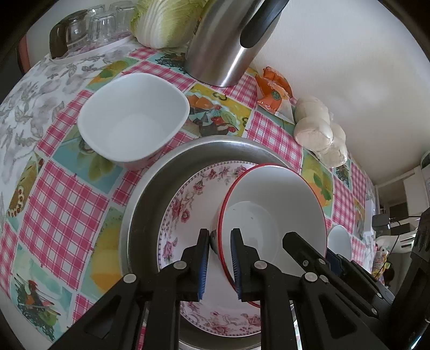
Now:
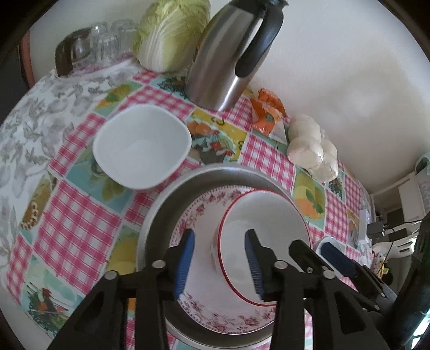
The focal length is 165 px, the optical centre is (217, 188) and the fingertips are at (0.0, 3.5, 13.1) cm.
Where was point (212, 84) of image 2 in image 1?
[214, 59]
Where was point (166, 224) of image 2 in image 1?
[158, 205]
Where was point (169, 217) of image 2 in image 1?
[162, 197]
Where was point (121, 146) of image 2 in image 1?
[111, 120]
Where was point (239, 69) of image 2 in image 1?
[245, 38]
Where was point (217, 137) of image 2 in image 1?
[218, 113]
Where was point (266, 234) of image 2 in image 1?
[274, 218]
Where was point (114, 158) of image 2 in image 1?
[103, 132]
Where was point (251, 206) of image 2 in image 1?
[258, 184]
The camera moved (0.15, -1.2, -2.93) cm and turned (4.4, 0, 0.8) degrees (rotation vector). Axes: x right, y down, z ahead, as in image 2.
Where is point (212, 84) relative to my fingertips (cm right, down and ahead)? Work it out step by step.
In image 1: (214, 59)
Lens distortion: too large to triangulate
Depth by eye ≈ 25.5 cm
Right of the camera ≈ -1.0 cm
Down from the camera ≈ -18.8 cm
Offset = (right, down, depth) - fingertips = (-1.0, -18.8, 25.5) - (0.0, 3.5, 13.1) = (-1.0, -22.3, 12.4) cm
Between the fingers? no
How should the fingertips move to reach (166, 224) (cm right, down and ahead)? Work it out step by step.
In image 1: (158, 205)
Lens distortion: small
With the camera's turn undone = (158, 205) rotated by (-4.4, 0, -0.8) degrees = (158, 219)
Parallax in x = 158 - 166 = -8 px, too small to triangulate
Depth by eye ≈ 15.1 cm
Right of the camera ≈ -4.9 cm
Down from the camera ≈ 3.4 cm
Offset = (right, down, depth) - fingertips = (-4.9, 3.4, 15.1) - (0.0, 3.5, 13.1) = (-4.9, -0.1, 2.0) cm
Between the fingers? no
